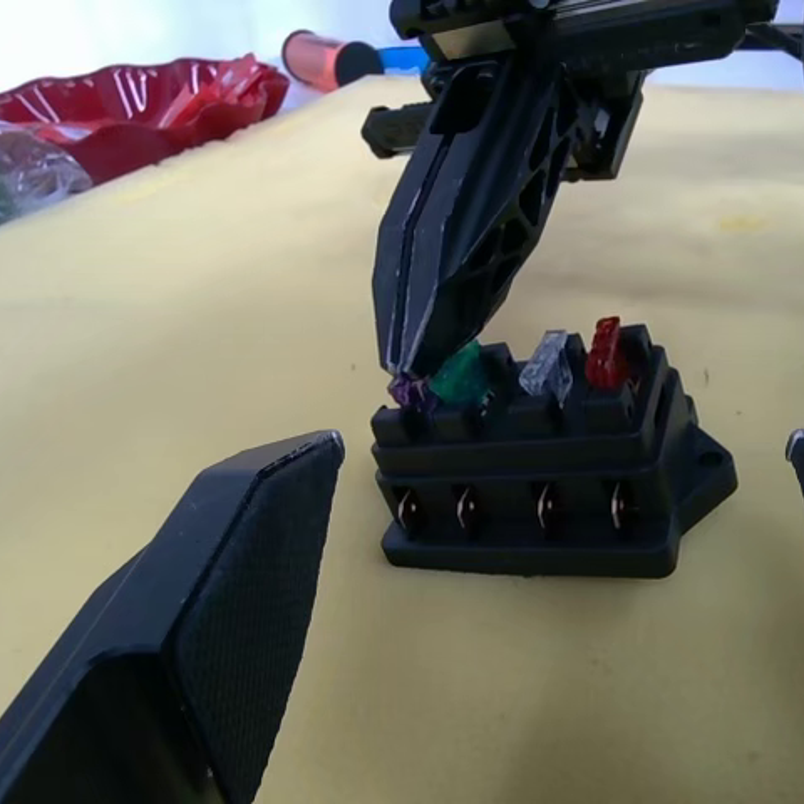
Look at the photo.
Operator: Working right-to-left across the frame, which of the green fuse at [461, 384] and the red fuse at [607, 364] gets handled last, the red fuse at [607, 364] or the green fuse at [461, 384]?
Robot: the green fuse
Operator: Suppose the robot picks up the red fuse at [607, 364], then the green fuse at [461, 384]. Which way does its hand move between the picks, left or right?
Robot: left
